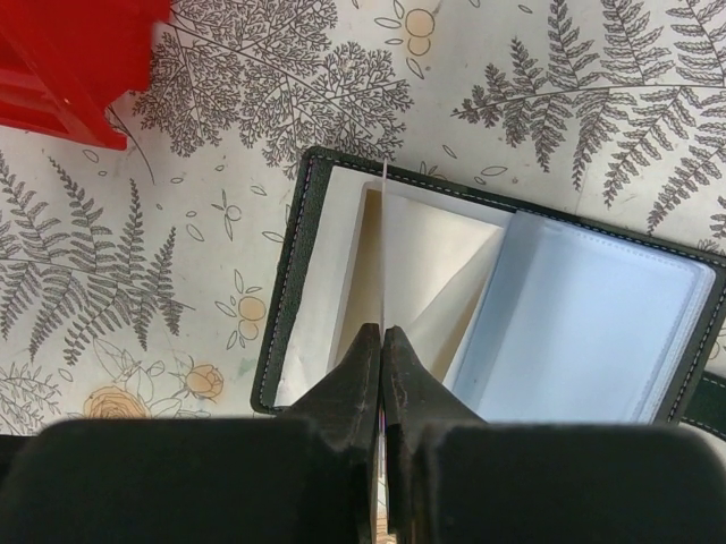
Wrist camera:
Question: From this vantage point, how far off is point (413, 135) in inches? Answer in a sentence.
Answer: Relative to the camera, point (413, 135) sits at a depth of 7.3 in.

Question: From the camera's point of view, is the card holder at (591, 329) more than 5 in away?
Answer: yes

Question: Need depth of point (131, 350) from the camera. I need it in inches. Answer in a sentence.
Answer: The depth of point (131, 350) is 9.3 in.

